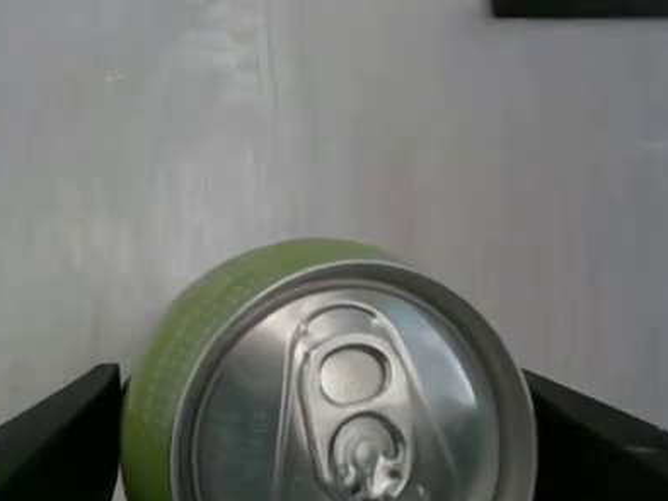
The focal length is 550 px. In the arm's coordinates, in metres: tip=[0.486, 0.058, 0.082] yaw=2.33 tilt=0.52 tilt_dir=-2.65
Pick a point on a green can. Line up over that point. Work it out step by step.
Green can: pixel (322, 428)
Going straight down, the gripper lands at: (306, 401)
Error right in the image ≈ -0.004 m
Error up in the image ≈ -0.003 m
Image right, in the arm's axes = (cos(yaw), sin(yaw)) = (cos(2.33), sin(2.33)) = (-0.688, 0.725)
Image up, in the arm's axes = (-sin(yaw), cos(yaw)) = (-0.725, -0.688)
Move = error right · image right + error up · image up = -0.004 · (-0.688, 0.725) + (-0.003) · (-0.725, -0.688) = (0.005, -0.001) m
Goal = tip + move = (0.486, 0.058) + (0.005, -0.001) = (0.491, 0.057) m
Distance to move = √(0.005² + (-0.001)²) = 0.005 m
Lined up before the move (within 0.02 m)? 0.005 < 0.02, so yes
